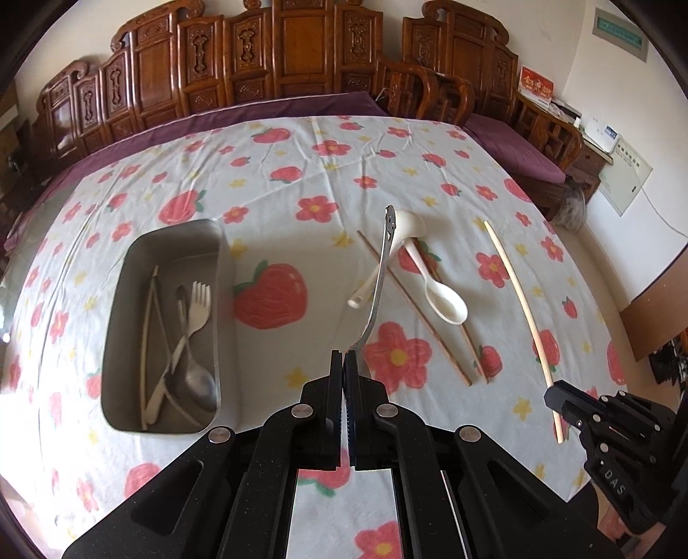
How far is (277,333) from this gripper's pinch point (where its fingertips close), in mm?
125

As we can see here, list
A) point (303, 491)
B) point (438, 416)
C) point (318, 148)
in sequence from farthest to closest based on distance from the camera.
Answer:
point (318, 148) > point (438, 416) > point (303, 491)

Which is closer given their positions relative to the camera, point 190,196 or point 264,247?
point 264,247

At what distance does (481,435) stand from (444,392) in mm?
170

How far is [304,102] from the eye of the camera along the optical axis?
2.776ft

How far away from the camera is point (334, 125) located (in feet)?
1.604

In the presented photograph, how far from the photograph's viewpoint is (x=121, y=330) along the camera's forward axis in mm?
188

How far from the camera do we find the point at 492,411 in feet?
0.680

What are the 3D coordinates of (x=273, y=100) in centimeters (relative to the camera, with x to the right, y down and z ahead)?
(-29.2, -80.0, 86.3)

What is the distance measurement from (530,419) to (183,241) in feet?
1.385

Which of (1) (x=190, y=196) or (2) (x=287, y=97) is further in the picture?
(2) (x=287, y=97)

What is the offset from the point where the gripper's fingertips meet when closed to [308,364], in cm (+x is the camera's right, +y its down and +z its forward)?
(-3.0, 2.8, 9.5)

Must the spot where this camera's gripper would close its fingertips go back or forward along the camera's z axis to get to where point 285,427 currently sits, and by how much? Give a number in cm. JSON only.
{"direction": "back", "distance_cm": 6.0}

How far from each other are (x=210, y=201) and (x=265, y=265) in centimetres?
16.1

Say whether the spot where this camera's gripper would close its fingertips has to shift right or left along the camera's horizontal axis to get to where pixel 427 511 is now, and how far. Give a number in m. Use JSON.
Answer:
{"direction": "right", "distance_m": 0.018}

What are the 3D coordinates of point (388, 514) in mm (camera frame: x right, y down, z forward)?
(36, 181, 157)

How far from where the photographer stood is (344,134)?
0.465 meters

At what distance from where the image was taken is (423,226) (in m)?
0.308

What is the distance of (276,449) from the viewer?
61 millimetres

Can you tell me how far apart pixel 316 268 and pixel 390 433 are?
0.224m

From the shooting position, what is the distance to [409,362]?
232 mm

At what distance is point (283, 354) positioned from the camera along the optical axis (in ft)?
0.751

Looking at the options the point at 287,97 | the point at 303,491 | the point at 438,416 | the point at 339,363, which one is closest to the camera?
the point at 339,363

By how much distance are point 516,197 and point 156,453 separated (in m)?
0.649

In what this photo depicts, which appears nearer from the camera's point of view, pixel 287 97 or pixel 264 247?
pixel 264 247

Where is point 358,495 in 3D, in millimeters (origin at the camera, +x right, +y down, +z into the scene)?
(12, 162, 167)
